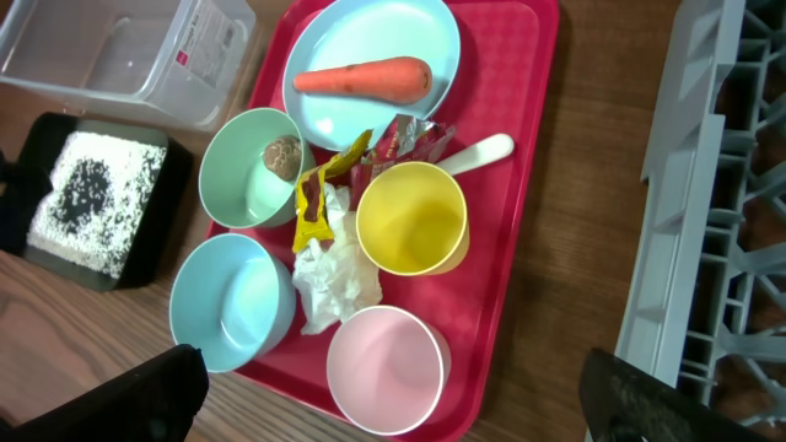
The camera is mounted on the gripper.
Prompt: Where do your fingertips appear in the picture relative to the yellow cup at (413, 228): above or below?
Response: below

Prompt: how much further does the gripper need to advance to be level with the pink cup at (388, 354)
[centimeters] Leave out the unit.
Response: 17

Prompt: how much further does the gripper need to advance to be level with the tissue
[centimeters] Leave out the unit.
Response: 19

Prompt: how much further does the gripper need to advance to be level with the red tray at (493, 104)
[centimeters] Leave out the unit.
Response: 29

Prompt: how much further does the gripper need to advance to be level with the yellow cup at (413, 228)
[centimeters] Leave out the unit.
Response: 23

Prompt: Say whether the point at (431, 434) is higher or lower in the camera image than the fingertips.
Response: lower

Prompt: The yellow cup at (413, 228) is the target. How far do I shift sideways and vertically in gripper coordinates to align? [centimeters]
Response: right by 2 / down by 7

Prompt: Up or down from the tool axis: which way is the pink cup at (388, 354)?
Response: down

